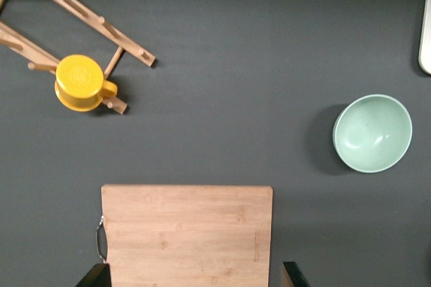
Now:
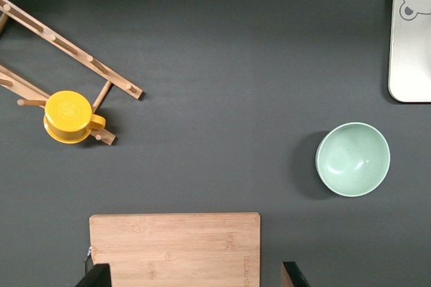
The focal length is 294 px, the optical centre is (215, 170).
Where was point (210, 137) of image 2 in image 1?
[224, 108]
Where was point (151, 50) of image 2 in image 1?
[164, 14]
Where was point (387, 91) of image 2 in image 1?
[417, 62]
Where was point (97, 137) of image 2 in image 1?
[109, 105]
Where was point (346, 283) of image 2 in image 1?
[357, 260]
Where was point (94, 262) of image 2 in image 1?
[106, 231]
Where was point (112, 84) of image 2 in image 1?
[123, 51]
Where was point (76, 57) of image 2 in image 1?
[87, 20]
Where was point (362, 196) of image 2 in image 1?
[379, 173]
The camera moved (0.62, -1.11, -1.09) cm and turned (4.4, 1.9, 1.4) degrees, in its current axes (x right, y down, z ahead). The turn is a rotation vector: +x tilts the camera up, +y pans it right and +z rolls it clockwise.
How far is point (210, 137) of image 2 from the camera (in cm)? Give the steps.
Same point in image 1: (224, 108)
Lens distortion: small
Corrected for the turn = (224, 108) rotated by (-4.4, -1.9, -1.4) degrees = (213, 131)
Shift in y = 131 − 137 = -6 px, too small to triangulate
Estimated depth ≈ 57.1 cm
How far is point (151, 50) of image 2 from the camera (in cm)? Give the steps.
Same point in image 1: (164, 14)
Lens distortion: small
Corrected for the turn = (164, 14) rotated by (-4.4, -1.9, -1.4) degrees = (153, 42)
Shift in y = 42 − 50 = -8 px, too small to triangulate
Estimated depth ≈ 55.1 cm
